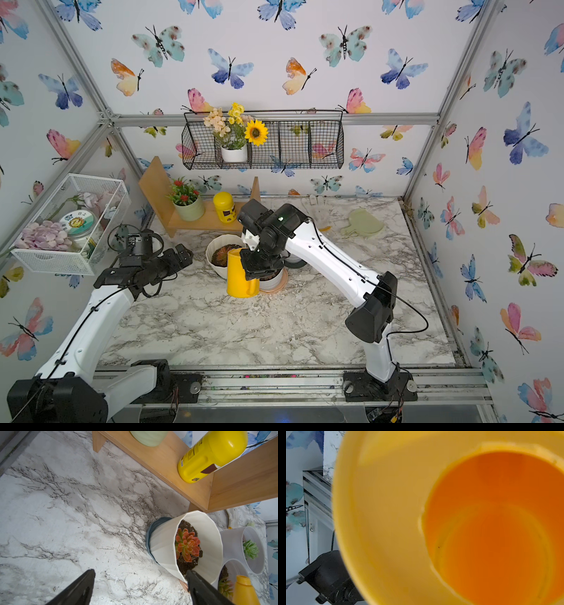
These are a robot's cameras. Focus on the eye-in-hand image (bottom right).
how about point (305,482), is it farther than 100 centimeters from the camera
Write 1 for yes and 0 for no. -> 0
How much farther from the viewer is point (316,438) than point (344,587), in centimeters? Tell me briefly. -> The gap is 23.9 centimeters.
What distance is point (296,569) from the camera at, in centimeters? Tell me briefly. -> 68.5 centimeters or so.
Along the viewing direction, how far away is point (322,507), in centimeters? Tell me briefly. -> Depth: 59.1 centimeters.
Out of point (325,451) and point (292,539), which is closer in? Tell me briefly. -> That would be point (325,451).
What's the straight distance from point (322,507) over to point (296,569), in centimeters? Tell me briefly. -> They're about 21.5 centimeters apart.
How far from point (305,482) is point (325,451), in centimeters? Tell me briefly. -> Looks like 11.7 centimeters.
